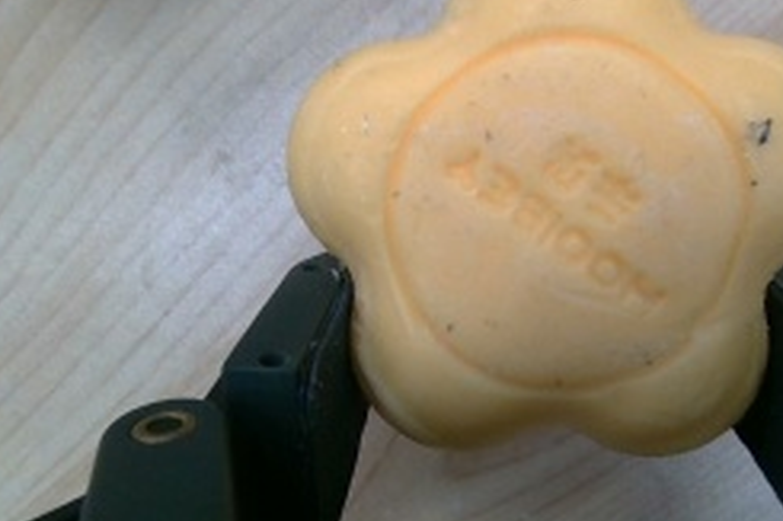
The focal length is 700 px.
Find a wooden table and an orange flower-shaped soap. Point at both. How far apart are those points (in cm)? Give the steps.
Wooden table: pixel (4, 148), depth: about 12.9 cm
Orange flower-shaped soap: pixel (567, 196), depth: about 6.6 cm
Gap across the image: about 9.9 cm
Depth gap = 12.9 - 6.6 = 6.3 cm
Distance = sqrt(gap across the image^2 + depth gap^2) = sqrt(9.9^2 + 6.3^2) = 11.7 cm
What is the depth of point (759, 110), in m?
0.07
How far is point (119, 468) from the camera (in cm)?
6.1
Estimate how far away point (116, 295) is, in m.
0.13
